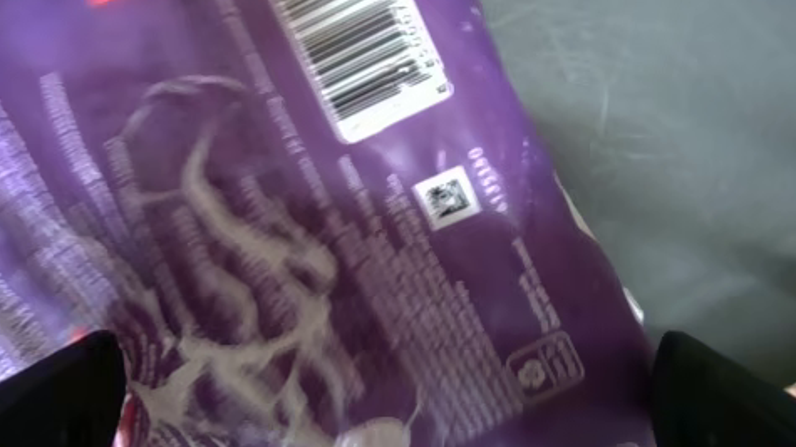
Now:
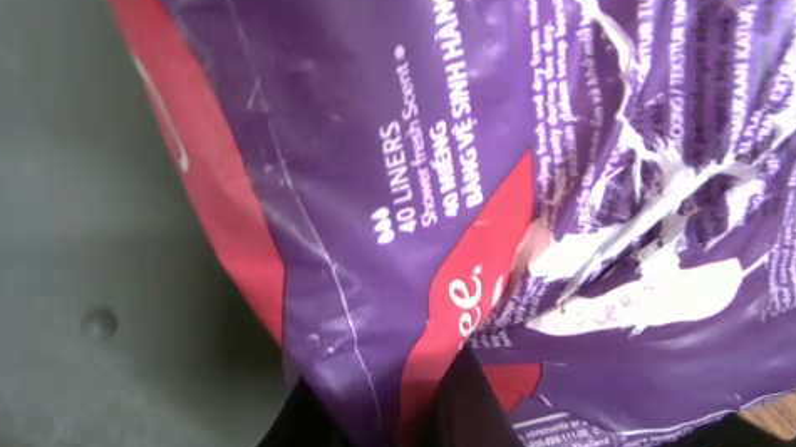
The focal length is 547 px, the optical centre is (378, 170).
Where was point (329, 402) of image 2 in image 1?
on the gripper
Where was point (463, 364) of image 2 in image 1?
moved
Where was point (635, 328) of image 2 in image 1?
out of view
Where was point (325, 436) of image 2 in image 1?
on the gripper
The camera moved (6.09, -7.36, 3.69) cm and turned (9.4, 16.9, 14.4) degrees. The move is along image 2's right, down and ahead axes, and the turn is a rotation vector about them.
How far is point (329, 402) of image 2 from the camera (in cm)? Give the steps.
In image 1: it moves with the camera, so can't triangulate
Depth by eye ≈ 6.9 cm
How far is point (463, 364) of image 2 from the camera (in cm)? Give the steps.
In image 1: it moved, so can't triangulate
Depth by eye ≈ 7.0 cm
